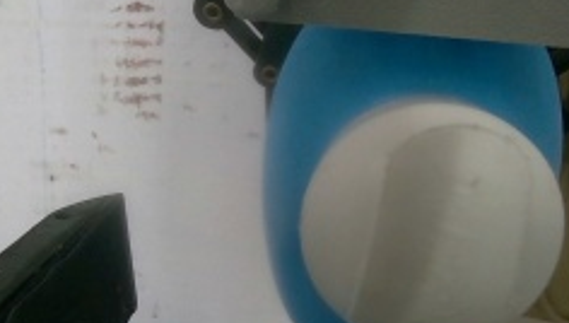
Operator: Would you say the white cap at (430, 222) is behind pixel (177, 309), depth-wise, from the camera's view? (yes/no)
Robot: No
Operator: i need the depth for pixel (184, 141)
Report lengths in cm.
Robot: 34.0
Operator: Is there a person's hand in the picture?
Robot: No, no hand is visible.
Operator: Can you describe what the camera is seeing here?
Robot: A blue object with a rounded white part, which looks like a capped bottle, fills much of the right side. Behind it is a pale surface with rows of reddish-brown marks. A dark, angular piece juts in at the lower left, and some grey and black hardware shows along the top.
Operator: Find the depth of pixel (172, 68). Report lengths in cm.
Robot: 33.4
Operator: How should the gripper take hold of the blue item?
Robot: Grip it gently by its blue sides.
Operator: How far from the camera would you say pixel (155, 203) is? Report lengths in cm.
Robot: 34.8
